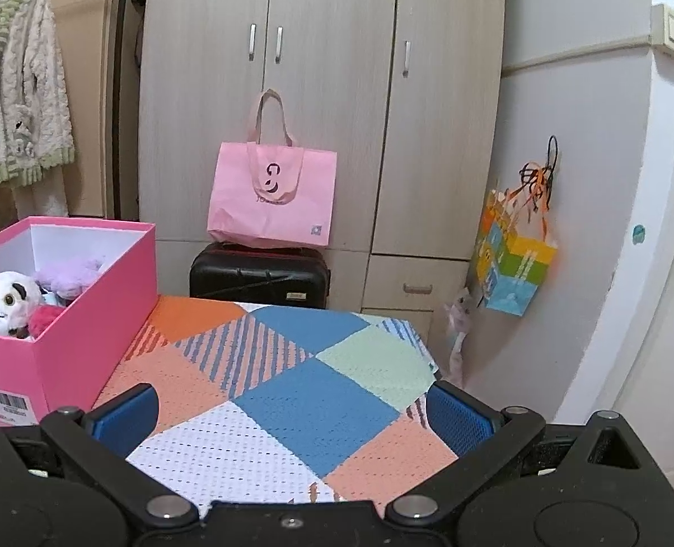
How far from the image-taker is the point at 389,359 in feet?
1.584

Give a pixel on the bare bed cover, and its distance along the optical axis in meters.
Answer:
(297, 396), 0.397 meters

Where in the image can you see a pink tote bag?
[271, 196]

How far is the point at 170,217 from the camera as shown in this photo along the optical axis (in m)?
1.157

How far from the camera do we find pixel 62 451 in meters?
0.060

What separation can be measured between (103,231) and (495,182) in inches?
43.73

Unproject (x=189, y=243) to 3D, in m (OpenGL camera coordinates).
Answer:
(-0.439, 0.094, -1.194)

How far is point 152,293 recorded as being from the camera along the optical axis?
500 mm

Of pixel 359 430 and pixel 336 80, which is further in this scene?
pixel 336 80

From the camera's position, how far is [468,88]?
3.675 feet

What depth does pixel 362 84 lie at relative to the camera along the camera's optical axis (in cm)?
108.6

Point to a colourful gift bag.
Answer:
(516, 262)

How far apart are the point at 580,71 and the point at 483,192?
54.9 centimetres

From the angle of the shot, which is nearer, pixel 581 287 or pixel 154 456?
pixel 154 456

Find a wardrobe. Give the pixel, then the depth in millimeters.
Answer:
(326, 72), 1061 millimeters

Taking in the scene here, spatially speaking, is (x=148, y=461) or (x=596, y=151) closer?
(x=148, y=461)

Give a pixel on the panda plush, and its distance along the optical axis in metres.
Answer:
[3, 301], 0.305 metres

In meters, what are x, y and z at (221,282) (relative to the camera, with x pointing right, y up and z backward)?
(-0.289, -0.022, -1.019)

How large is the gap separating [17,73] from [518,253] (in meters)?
1.370

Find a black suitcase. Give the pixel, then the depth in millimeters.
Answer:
(261, 276), 1023 millimeters

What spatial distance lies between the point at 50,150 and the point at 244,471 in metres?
1.143

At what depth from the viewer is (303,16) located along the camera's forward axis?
99.3cm

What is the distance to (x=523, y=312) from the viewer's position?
3.199 feet
